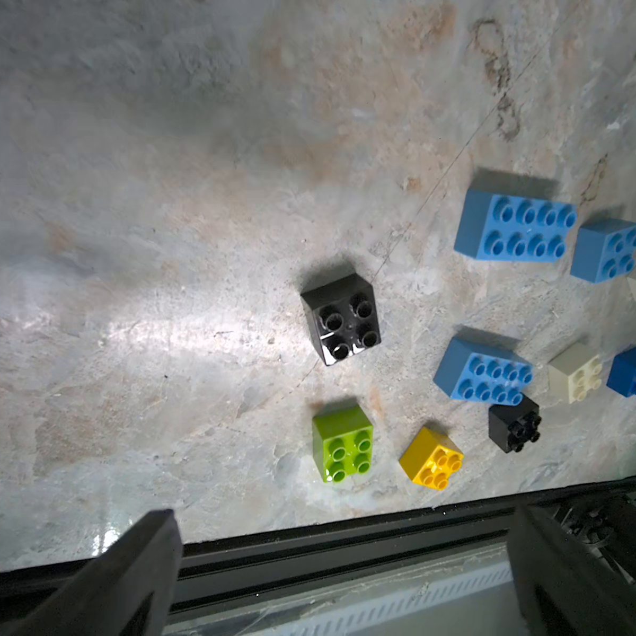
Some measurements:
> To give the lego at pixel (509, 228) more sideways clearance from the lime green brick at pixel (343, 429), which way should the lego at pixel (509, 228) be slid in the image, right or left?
right
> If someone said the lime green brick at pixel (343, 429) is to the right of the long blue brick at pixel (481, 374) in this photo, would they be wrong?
yes
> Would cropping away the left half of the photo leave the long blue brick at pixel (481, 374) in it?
yes
